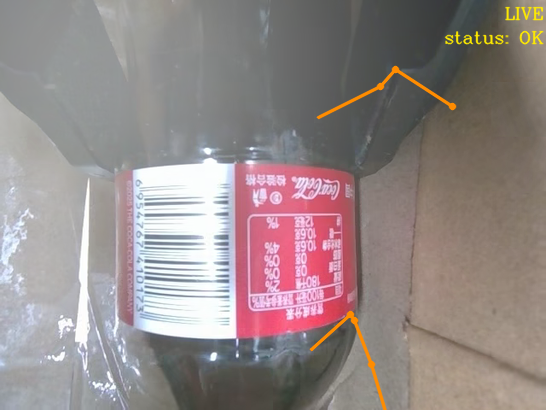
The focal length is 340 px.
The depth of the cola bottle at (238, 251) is 0.063 metres.
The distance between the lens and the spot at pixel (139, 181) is 0.069 metres.
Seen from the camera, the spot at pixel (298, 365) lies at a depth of 0.069 metres.
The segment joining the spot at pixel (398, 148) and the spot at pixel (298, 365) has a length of 0.052 metres.
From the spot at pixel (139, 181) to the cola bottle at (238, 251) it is 0.026 metres.
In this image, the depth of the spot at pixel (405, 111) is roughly 0.064 metres.
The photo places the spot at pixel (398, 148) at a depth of 0.077 metres.
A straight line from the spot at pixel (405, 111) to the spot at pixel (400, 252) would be 0.036 metres long.
